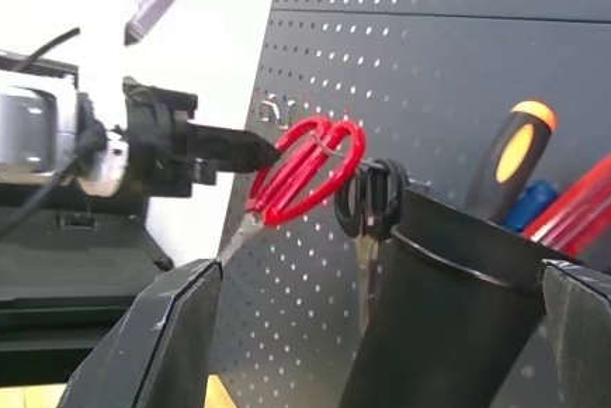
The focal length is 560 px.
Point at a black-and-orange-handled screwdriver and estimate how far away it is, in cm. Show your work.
Pixel: (510, 159)
Endpoints: (489, 147), (531, 172)
Apparent size = sqrt((531 - 489)^2 + (172 - 147)^2) = 49 px
Actual size ≈ 2.3 cm
Distance = focal length * actual size / apparent size = 560 * 2.3 / 49 = 26.3 cm
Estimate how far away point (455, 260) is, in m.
0.225
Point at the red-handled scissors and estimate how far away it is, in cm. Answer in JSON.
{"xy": [270, 206], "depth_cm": 36.5}
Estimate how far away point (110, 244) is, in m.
1.119
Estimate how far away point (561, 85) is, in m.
0.303
